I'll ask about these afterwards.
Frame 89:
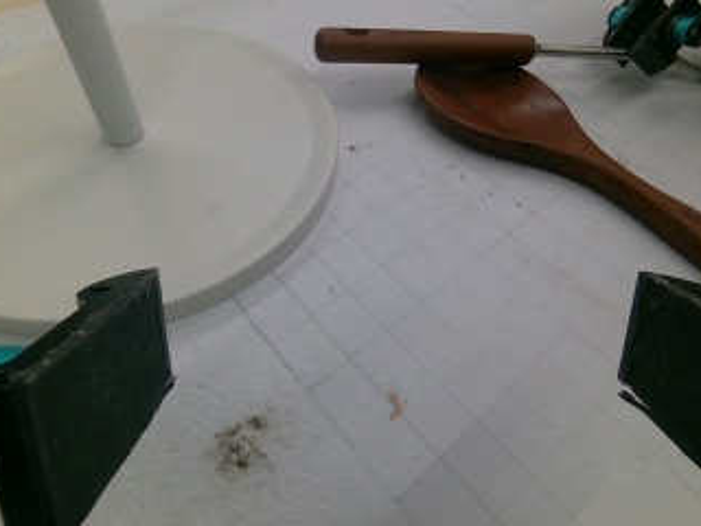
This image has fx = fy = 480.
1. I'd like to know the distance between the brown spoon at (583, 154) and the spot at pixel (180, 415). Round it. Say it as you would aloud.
twenty-two centimetres
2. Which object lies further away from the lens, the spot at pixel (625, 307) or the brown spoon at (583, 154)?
the brown spoon at (583, 154)
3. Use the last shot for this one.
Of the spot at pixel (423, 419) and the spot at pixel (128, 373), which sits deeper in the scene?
the spot at pixel (423, 419)
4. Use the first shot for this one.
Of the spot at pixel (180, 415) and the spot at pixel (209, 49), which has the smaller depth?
the spot at pixel (180, 415)
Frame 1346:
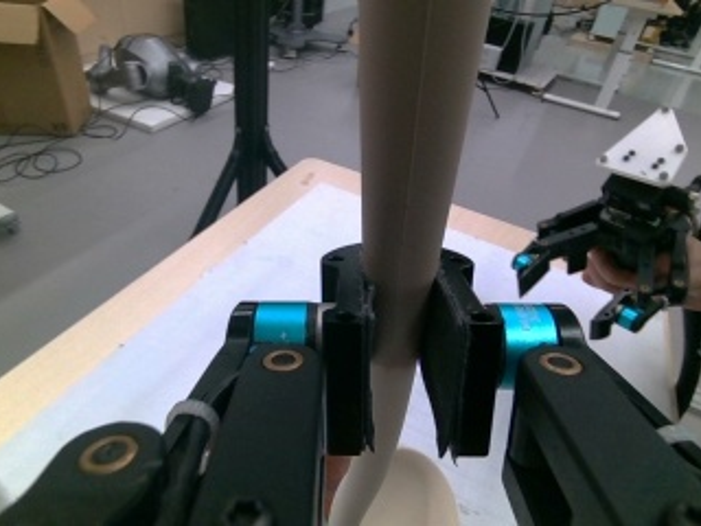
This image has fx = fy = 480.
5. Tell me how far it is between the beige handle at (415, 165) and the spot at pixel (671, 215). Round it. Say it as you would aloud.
thirty-eight centimetres
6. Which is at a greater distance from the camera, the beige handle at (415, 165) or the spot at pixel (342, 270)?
the spot at pixel (342, 270)
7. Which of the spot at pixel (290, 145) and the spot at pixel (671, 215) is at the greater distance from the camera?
the spot at pixel (290, 145)
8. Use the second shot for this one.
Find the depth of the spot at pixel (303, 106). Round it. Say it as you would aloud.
two hundred sixty-eight centimetres
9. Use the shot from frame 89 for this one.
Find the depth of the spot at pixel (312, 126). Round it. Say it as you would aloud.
twenty-four centimetres
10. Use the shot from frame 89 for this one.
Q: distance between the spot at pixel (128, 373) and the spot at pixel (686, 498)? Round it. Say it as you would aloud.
eighteen centimetres
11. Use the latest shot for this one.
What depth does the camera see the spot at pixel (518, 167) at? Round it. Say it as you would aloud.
two hundred forty-one centimetres
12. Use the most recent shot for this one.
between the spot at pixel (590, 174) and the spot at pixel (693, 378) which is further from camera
the spot at pixel (590, 174)
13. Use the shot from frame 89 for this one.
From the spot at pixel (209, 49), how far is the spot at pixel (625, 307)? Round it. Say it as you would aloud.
twenty-six centimetres
